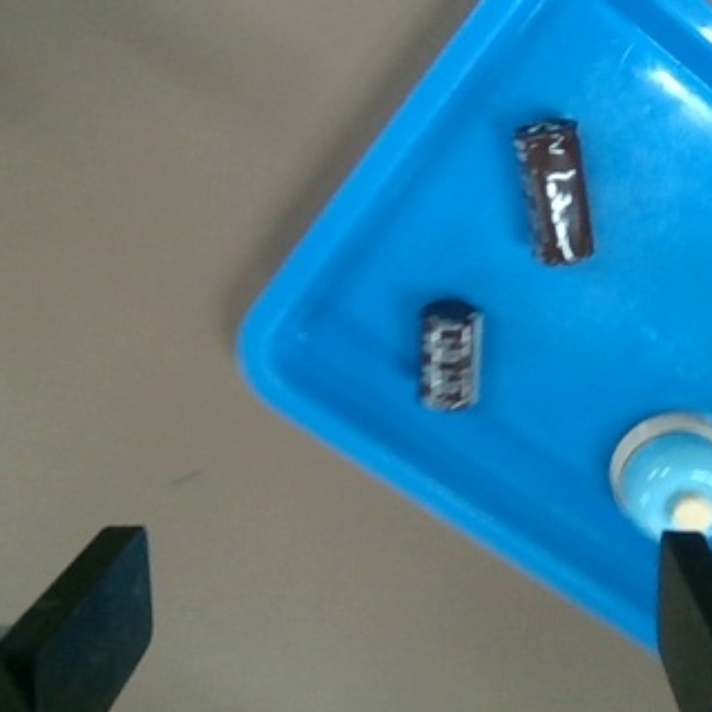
Prompt: Dragging the capacitor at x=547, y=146 to the left in the image: toward the centre or away from the centre? Return JSON.
Response: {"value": "toward the centre"}

Prompt: Cutting the print down the middle and keeping only the left piece, would you still have most of the capacitor? Return JSON.
Response: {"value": "no"}

